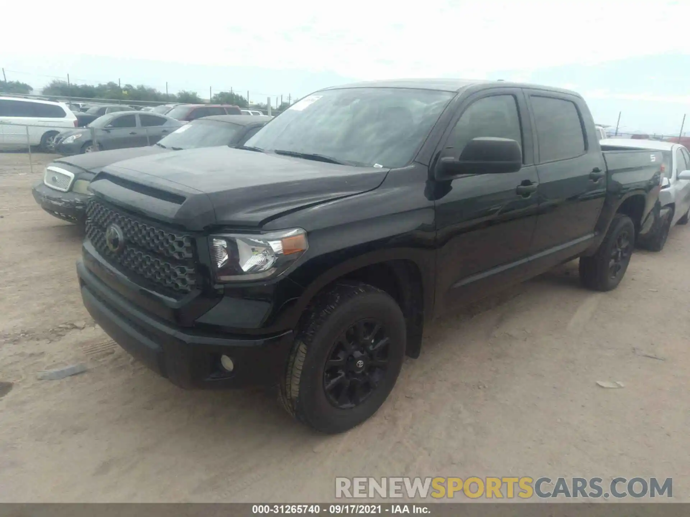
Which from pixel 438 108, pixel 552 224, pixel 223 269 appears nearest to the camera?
pixel 223 269

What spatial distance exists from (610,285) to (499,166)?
3.21 meters

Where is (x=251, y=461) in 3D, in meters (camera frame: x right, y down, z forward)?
(-0.49, 1.07, 2.79)

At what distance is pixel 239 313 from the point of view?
95.5 inches

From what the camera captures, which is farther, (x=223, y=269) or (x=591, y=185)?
(x=591, y=185)

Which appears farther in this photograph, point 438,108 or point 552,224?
point 552,224

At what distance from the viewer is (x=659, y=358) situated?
13.6 ft

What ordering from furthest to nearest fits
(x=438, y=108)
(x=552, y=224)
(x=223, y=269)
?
(x=552, y=224), (x=438, y=108), (x=223, y=269)

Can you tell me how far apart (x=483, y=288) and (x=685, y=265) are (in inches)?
188

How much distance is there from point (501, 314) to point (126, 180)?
3.46m

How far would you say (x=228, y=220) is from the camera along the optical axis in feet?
7.97

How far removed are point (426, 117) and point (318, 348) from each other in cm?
167

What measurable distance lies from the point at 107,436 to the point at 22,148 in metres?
17.0

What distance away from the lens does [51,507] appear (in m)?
2.41

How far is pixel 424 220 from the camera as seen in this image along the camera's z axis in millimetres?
3068

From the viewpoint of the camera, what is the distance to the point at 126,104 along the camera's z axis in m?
31.0

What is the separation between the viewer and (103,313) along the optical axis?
2.91 m

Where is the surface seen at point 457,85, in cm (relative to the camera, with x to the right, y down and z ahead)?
(78, -120, 367)

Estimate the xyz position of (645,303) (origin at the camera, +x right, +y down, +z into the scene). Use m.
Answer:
(3.06, 0.46, 5.39)

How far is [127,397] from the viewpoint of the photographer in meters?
3.26

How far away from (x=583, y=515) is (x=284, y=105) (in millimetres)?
34192

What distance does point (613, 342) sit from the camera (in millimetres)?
4410
